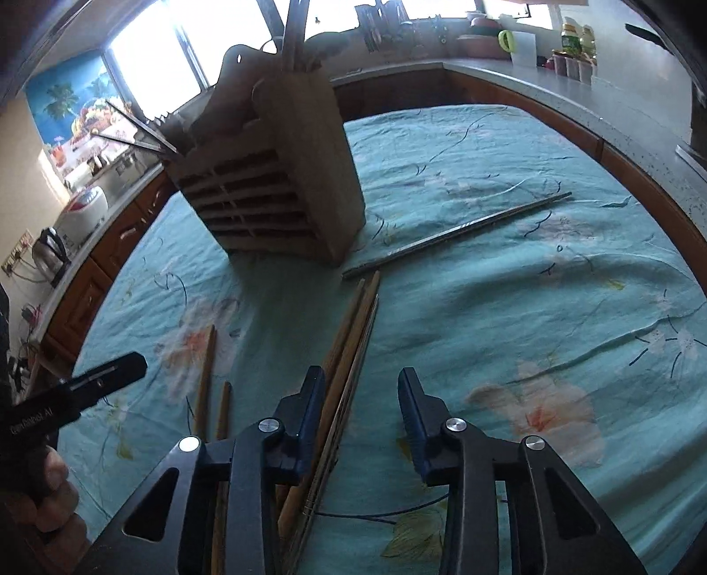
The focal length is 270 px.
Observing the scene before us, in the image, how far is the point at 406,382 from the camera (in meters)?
0.107

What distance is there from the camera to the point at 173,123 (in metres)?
0.160

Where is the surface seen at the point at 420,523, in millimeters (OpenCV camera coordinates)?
(27, 96, 88)

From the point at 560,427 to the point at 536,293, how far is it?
3.15 inches

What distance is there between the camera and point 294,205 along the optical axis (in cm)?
16.2

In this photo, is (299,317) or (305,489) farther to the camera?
(299,317)

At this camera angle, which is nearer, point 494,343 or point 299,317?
point 494,343

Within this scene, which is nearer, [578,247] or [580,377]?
[580,377]

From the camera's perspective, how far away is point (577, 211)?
0.542 feet

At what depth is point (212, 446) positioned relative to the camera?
70mm

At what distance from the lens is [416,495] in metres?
0.097

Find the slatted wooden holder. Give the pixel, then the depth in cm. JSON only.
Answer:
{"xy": [283, 186], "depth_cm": 15.1}

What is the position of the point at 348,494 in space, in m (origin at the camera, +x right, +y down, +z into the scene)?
(-0.005, 0.089, 0.105)

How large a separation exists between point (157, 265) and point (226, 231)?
19.0 centimetres

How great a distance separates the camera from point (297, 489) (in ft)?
0.345

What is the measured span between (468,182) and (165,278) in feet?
1.163

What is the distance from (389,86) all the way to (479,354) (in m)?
1.169

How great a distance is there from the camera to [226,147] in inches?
5.35
